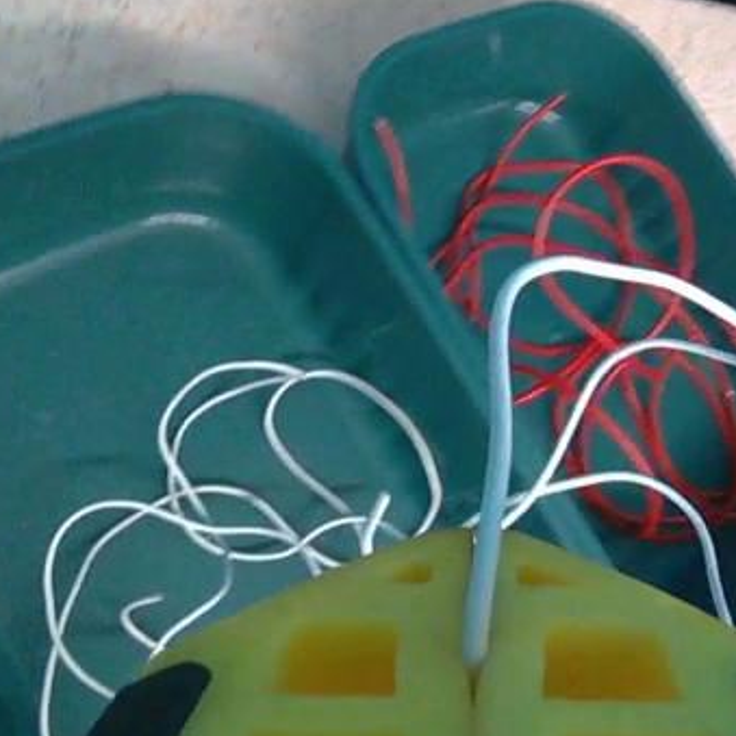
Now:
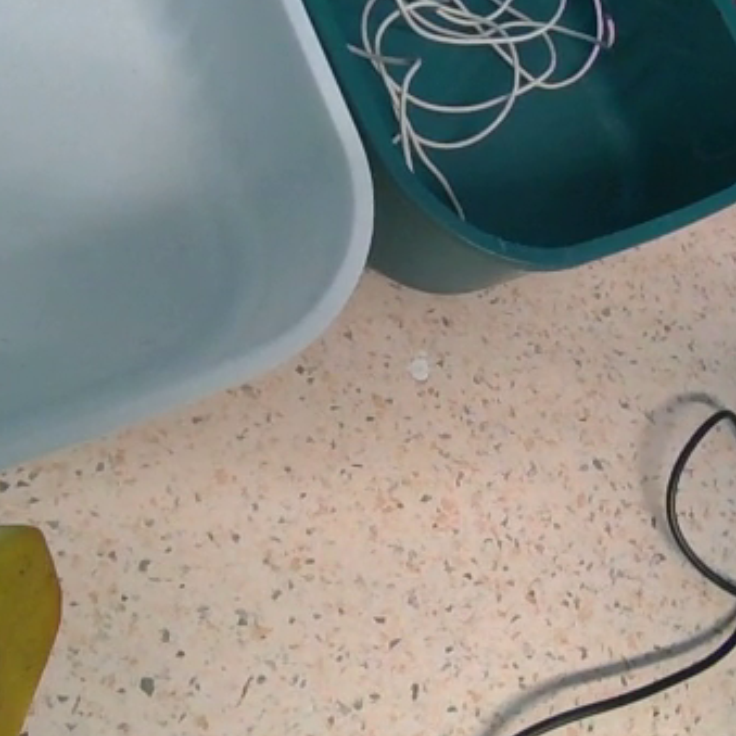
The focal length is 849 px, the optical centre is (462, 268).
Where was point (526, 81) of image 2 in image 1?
hidden
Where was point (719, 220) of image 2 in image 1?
hidden
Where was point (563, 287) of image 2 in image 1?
out of view
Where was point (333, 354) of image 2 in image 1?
out of view
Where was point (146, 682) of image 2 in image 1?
out of view
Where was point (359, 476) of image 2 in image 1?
out of view
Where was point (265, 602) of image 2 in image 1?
out of view
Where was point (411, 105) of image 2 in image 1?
hidden
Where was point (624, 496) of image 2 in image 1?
out of view
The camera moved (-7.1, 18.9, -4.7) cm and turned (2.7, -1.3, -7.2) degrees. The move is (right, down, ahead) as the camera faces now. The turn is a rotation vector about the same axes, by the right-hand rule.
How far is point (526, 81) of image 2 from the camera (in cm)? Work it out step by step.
Match in image 1: hidden, so can't triangulate
Estimated depth: about 33.5 cm
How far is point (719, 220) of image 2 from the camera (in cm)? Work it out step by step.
Match in image 1: hidden, so can't triangulate
Estimated depth: about 36.8 cm
